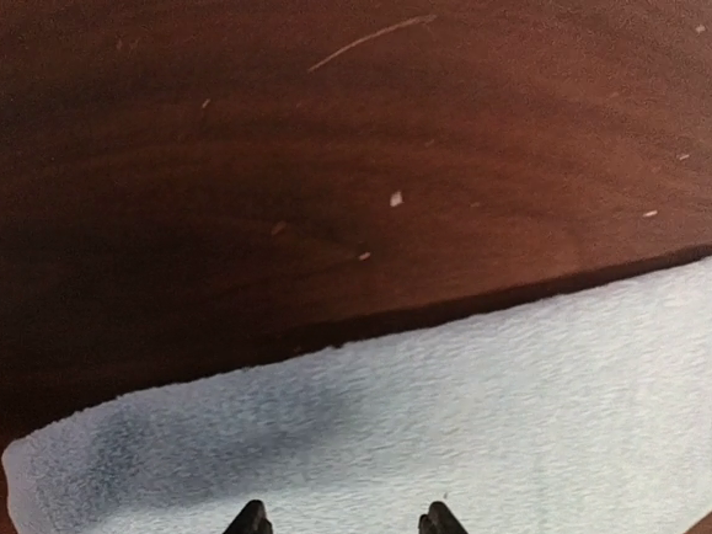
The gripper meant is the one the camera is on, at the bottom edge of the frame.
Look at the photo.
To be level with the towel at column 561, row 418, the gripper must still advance 1.9 inches.
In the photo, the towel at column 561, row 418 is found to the right of the gripper.
